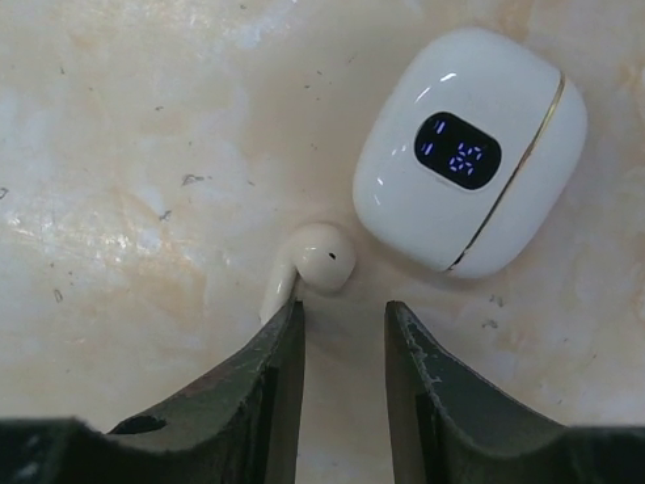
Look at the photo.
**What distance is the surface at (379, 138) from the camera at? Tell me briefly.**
About 4.9 inches from the camera.

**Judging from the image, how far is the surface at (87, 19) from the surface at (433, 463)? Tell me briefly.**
~4.8 inches

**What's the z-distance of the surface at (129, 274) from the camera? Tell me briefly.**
Close to 5.9 inches.

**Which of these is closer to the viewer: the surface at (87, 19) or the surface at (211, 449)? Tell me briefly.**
That's the surface at (211, 449).

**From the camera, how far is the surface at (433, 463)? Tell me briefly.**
I'd say 2.6 inches.

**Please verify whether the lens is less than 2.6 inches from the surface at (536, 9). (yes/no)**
No

